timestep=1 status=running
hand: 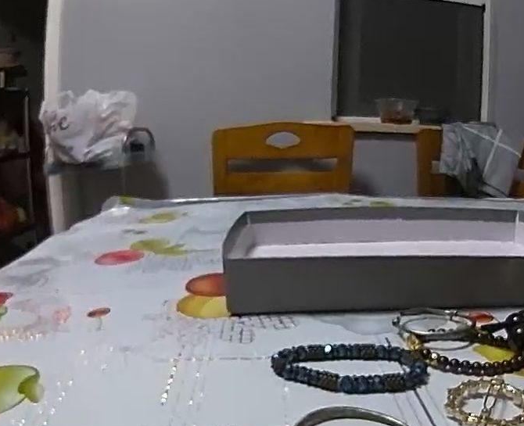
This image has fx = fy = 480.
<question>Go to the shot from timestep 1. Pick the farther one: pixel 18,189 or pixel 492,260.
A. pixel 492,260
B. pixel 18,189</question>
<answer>B.</answer>
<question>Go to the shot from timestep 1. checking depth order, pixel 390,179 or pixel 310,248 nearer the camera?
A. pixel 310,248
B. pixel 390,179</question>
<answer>A.</answer>
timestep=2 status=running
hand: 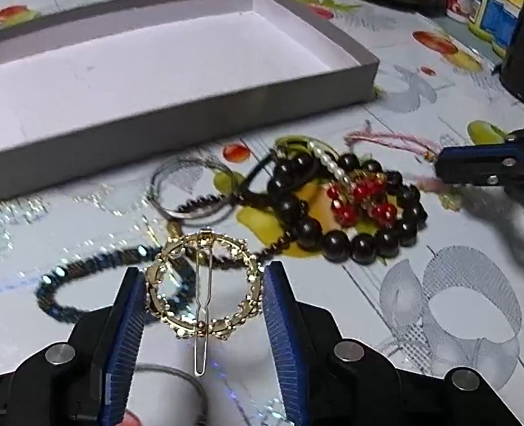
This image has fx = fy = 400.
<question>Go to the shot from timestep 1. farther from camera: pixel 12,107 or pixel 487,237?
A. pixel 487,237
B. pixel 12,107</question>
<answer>B.</answer>
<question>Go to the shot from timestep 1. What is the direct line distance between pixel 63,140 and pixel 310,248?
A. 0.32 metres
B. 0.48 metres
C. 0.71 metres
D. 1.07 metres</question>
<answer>D.</answer>
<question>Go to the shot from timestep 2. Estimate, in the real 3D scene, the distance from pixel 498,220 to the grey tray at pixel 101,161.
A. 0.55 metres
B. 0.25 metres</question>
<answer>B.</answer>
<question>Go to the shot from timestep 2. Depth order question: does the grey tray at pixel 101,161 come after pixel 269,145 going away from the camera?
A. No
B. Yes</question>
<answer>A.</answer>
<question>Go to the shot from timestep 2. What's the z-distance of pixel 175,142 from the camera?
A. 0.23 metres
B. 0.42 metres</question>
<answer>A.</answer>
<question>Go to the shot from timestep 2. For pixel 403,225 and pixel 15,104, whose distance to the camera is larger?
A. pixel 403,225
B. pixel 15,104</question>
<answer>B.</answer>
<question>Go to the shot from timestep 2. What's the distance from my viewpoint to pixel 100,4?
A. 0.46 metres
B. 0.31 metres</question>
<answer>B.</answer>
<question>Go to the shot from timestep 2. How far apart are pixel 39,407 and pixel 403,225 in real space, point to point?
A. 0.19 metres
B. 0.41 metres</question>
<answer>A.</answer>
